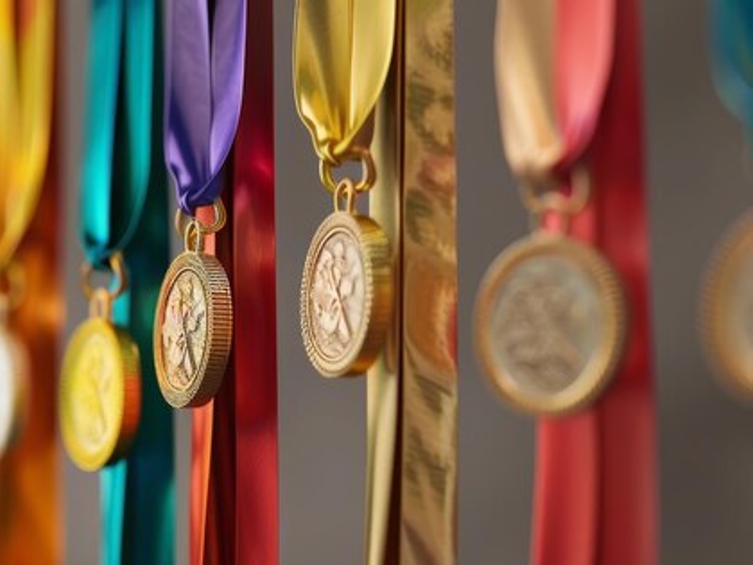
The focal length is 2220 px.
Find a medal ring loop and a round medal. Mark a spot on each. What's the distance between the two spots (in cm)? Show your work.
Medal ring loop: pixel (558, 196), depth: about 62.8 cm
Round medal: pixel (549, 325), depth: about 62.1 cm
Difference across the image: about 3.7 cm
Depth difference = 62.8 - 62.1 = 0.7 cm
Total distance = sqrt(difference across the image^2 + depth difference^2) = sqrt(3.7^2 + 0.7^2) = 3.8 cm
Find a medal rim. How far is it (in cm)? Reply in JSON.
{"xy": [603, 352], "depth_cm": 60.9}
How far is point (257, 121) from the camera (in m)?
0.731
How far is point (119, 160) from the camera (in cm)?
79.6
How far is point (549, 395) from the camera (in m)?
0.621
